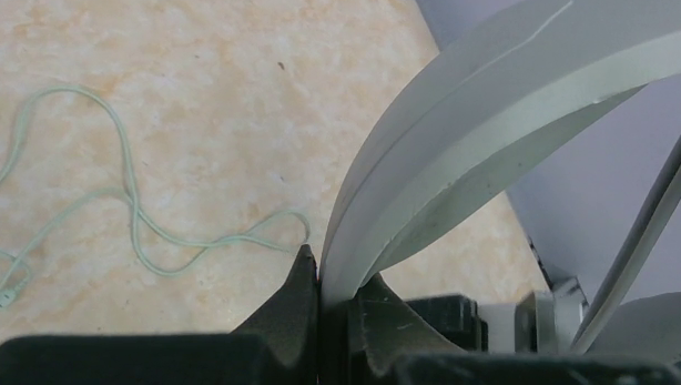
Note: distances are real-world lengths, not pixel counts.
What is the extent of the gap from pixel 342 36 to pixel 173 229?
0.385 metres

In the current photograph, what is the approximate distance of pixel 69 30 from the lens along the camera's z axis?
0.506 m

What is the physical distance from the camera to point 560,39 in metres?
0.080

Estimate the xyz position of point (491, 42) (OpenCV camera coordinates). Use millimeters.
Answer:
(28, -28, 90)

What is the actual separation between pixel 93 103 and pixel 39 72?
0.057 m

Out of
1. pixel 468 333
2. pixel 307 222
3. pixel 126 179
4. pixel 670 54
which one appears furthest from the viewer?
pixel 307 222

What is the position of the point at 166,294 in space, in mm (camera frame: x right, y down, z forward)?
(-174, 102, 477)

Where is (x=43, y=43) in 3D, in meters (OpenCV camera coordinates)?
(-0.306, -0.153, 0.488)

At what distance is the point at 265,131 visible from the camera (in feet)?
1.942

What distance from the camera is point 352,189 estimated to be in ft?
0.342

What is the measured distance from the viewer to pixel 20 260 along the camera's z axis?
42.2cm

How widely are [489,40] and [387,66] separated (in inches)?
26.35

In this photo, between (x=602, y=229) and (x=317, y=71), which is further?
(x=602, y=229)

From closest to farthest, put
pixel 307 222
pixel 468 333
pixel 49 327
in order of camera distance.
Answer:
pixel 468 333 < pixel 49 327 < pixel 307 222

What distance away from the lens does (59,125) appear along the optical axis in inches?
18.59

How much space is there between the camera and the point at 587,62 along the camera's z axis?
0.241 ft

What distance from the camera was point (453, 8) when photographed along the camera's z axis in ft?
2.766

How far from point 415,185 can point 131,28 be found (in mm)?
553

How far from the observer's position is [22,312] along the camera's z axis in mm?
412

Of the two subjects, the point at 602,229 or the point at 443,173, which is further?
the point at 602,229

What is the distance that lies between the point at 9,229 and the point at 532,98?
482mm

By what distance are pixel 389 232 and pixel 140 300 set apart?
0.433 m

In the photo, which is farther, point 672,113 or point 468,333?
point 672,113
